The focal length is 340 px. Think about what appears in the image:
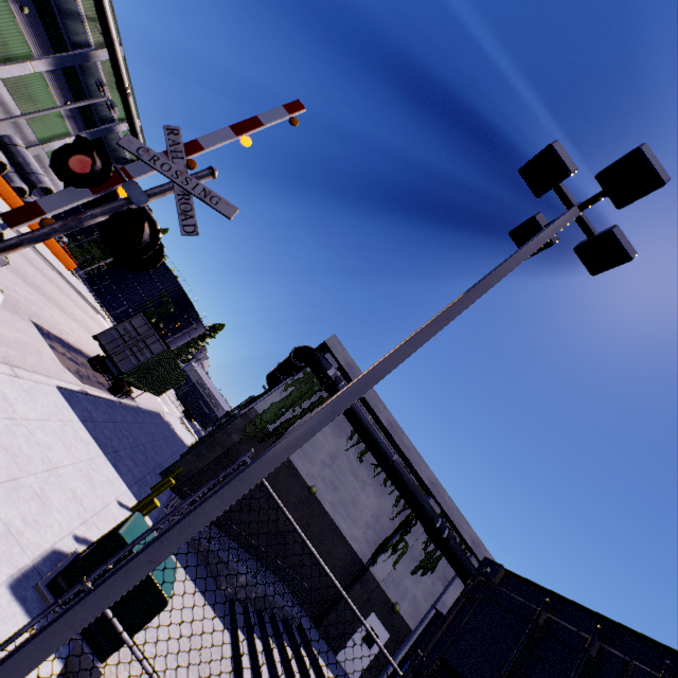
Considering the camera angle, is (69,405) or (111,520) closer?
(111,520)

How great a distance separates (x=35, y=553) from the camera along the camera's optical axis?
491 cm

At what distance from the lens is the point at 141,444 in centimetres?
1559

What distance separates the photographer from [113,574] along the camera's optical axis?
270cm

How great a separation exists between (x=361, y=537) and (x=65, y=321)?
2055 cm

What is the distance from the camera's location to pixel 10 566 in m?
4.35

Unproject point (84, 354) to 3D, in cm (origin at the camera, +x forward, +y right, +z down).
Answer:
(1848, -1389, 84)

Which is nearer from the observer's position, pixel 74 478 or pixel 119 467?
pixel 74 478

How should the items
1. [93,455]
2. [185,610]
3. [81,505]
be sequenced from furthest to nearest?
[93,455] > [185,610] > [81,505]

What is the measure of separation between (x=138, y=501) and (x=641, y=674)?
11.8 m

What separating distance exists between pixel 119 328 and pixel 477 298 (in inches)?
651

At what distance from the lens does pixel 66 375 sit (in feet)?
42.6

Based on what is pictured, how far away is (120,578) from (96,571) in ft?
1.26

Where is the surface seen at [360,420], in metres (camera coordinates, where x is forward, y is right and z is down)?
(17.55, 1.12, 4.19)

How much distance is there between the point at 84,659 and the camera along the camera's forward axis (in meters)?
4.48

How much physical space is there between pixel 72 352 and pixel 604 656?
66.9ft

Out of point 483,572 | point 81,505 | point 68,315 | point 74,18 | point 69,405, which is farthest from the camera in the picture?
point 74,18

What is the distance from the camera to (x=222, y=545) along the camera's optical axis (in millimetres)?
14023

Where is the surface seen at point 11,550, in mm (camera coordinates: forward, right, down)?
(4539, -4390, 2830)

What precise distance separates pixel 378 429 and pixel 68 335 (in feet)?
57.5

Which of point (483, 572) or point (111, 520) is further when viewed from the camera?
point (111, 520)

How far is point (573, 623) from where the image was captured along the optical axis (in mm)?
2314

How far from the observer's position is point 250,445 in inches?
669
